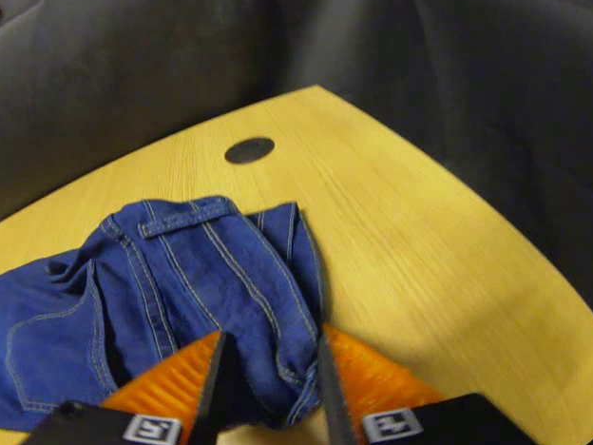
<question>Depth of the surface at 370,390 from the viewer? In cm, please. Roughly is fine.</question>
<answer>around 9 centimetres</answer>
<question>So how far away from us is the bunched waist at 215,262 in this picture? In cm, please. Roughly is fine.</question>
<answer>around 17 centimetres</answer>
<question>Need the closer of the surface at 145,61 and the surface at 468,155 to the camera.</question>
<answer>the surface at 145,61</answer>
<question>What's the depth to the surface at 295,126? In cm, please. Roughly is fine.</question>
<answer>around 36 centimetres</answer>
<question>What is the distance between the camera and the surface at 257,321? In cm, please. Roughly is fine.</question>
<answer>around 15 centimetres</answer>
